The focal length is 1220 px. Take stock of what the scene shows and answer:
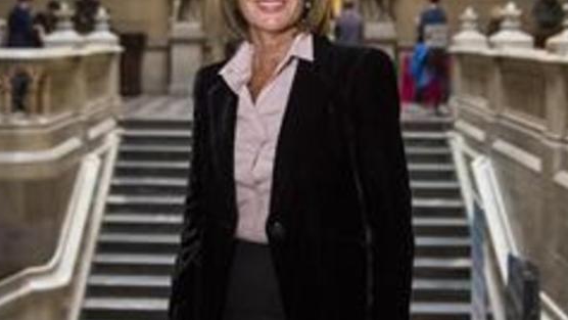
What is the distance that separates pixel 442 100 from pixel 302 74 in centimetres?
1476

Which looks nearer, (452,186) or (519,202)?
(519,202)

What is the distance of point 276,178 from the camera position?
2.62 m

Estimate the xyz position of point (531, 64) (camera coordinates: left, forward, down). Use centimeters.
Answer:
(-197, 980, -76)

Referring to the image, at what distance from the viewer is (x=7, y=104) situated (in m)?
10.1

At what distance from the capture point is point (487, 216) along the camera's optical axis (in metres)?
10.5

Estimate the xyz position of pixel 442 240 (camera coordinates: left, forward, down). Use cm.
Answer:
(-143, 1115, 72)

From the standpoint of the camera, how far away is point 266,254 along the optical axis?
265 cm

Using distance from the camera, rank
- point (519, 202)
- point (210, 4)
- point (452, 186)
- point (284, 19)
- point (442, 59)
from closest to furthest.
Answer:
point (284, 19)
point (519, 202)
point (452, 186)
point (442, 59)
point (210, 4)

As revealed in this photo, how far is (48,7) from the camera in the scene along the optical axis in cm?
1866

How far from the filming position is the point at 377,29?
18.6 meters

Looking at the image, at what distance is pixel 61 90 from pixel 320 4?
8.40m

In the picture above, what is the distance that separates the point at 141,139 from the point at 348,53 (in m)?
10.6

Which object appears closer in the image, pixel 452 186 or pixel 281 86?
pixel 281 86

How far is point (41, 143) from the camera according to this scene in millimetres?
10192

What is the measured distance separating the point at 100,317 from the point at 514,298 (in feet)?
21.8

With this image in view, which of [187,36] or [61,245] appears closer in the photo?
[61,245]

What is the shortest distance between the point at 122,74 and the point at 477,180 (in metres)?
8.68

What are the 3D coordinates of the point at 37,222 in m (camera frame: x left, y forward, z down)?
(2.06, 10.12, 0.52)

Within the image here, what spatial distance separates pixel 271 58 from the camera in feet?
9.07

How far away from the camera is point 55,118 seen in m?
10.5

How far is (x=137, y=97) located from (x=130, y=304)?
8406 mm

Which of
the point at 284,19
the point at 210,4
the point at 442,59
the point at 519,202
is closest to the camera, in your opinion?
the point at 284,19
